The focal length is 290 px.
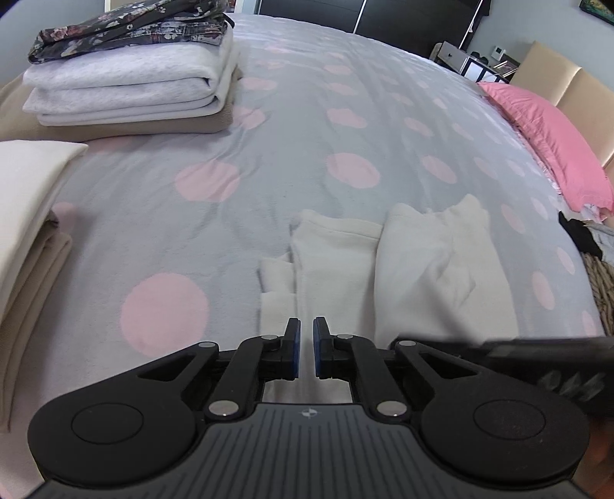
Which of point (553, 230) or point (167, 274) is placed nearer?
point (167, 274)

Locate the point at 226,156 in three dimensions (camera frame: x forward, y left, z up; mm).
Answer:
(320, 98, 120)

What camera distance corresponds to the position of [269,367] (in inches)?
3.80

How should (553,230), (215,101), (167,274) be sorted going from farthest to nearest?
(553,230)
(215,101)
(167,274)

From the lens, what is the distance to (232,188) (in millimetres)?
293

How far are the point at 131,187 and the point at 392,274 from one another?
277 millimetres

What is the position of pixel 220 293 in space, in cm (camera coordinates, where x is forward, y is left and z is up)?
(22.6, 7.2, -3.0)

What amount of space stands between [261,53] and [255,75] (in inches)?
7.67

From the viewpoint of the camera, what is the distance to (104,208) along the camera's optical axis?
24.0 centimetres

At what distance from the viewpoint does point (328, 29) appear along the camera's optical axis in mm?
1058

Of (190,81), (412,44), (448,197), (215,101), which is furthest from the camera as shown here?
(412,44)

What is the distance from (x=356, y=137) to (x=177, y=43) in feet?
0.97

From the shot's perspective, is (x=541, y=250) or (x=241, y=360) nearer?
(x=241, y=360)

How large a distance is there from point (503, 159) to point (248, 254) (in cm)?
72.5

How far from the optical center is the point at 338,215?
1.004 feet

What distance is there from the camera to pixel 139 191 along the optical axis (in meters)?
0.26

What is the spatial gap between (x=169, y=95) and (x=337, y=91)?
38.4 cm

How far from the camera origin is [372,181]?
14.14 inches

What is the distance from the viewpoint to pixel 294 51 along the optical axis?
66.4cm

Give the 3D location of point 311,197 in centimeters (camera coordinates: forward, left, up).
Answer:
(31.4, -0.3, 6.6)

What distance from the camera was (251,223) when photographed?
0.27 metres

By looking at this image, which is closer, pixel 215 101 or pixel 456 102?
pixel 215 101

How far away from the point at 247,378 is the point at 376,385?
36 mm
